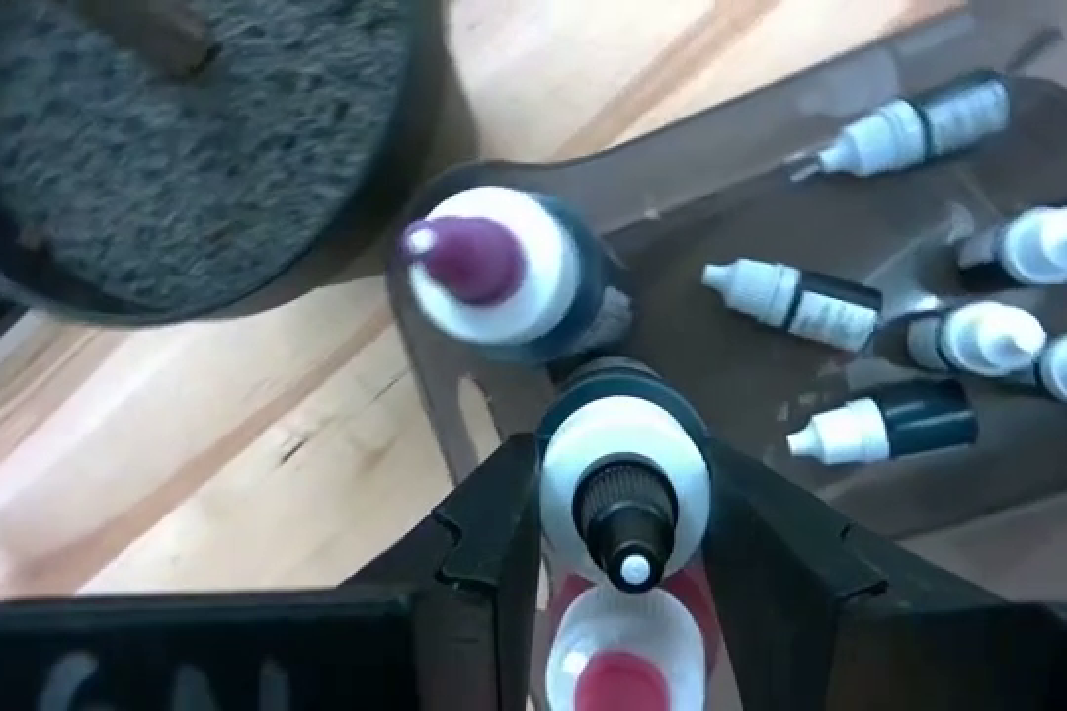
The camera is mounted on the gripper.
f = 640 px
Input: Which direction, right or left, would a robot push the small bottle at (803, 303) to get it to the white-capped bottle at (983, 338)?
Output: Right.
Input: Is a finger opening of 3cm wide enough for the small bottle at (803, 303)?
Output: Yes.
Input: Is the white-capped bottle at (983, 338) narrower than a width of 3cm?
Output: Yes.
